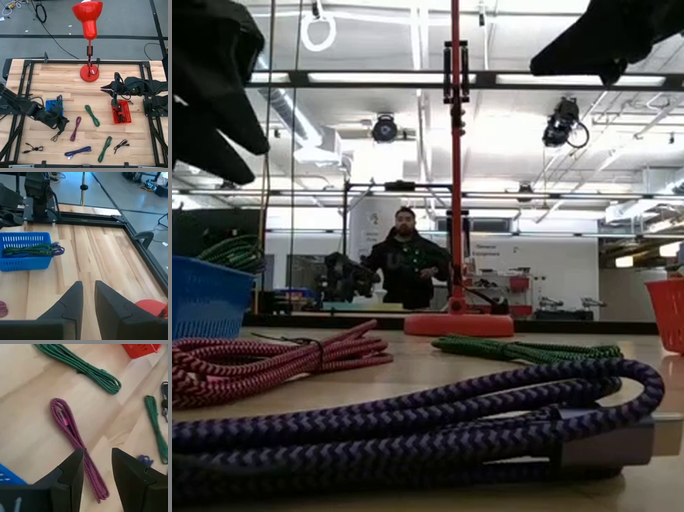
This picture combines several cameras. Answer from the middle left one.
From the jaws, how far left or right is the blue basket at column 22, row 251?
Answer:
5.9 inches left
